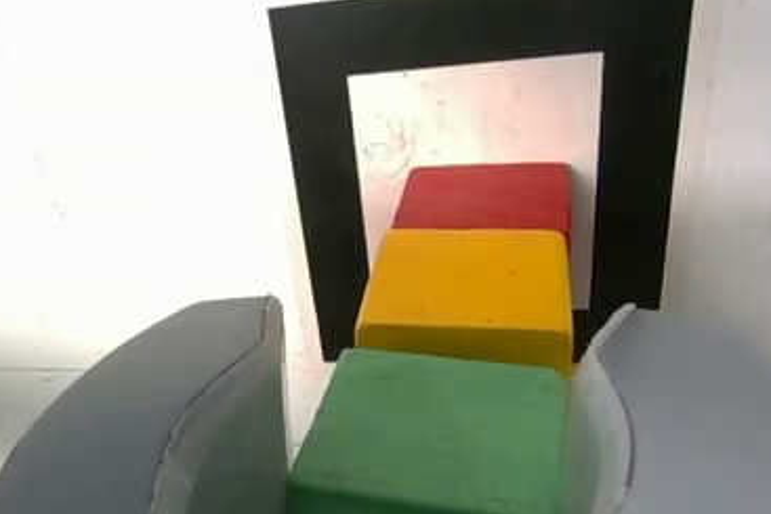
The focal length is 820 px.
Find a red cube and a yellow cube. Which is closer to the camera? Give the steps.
Red cube: pixel (486, 196), depth ≈ 19.8 cm
Yellow cube: pixel (465, 296), depth ≈ 16.0 cm
Depths: 16.0 < 19.8
Closer: yellow cube
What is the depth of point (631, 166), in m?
0.204
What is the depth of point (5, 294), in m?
0.278
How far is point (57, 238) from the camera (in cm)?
25.9
